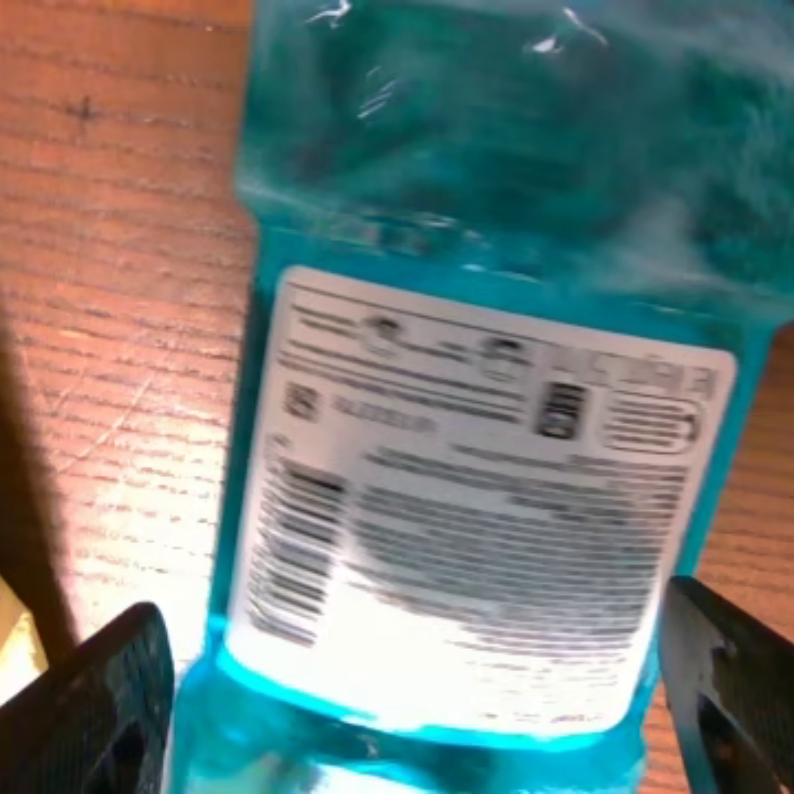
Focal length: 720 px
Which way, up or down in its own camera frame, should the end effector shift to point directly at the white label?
The answer is up.
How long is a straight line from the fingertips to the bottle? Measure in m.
Around 0.063 meters to the bottle.
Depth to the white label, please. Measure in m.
Looks like 0.084 meters.
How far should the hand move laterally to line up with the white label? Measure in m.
Something like 0.010 meters right.
